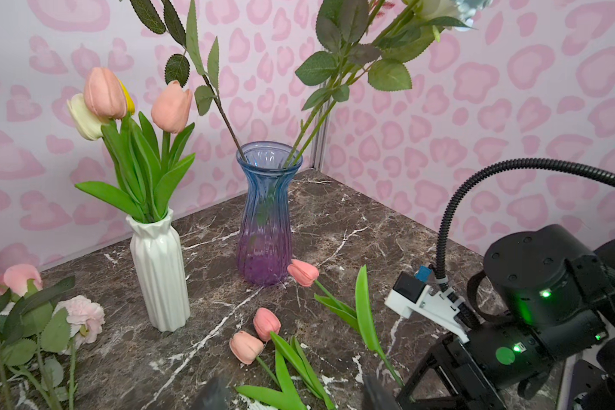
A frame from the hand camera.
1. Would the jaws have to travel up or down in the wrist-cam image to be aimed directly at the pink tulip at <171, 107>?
up
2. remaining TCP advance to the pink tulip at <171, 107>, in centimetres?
approx. 22.8cm
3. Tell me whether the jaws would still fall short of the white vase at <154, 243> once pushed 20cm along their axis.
yes
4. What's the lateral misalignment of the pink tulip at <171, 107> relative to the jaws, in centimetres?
left 11.4cm
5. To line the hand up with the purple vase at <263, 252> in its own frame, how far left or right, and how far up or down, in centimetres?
left 4.9cm / down 16.8cm
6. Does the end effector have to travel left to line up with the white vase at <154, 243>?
yes
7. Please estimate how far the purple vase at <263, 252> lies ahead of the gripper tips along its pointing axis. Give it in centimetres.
approx. 35.6cm
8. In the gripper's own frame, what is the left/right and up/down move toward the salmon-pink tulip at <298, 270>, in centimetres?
right 0.8cm / down 16.5cm
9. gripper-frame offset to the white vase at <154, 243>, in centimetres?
left 17.0cm / down 8.9cm / forward 24.7cm
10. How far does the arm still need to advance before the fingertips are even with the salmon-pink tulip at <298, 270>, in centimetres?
approx. 30.3cm
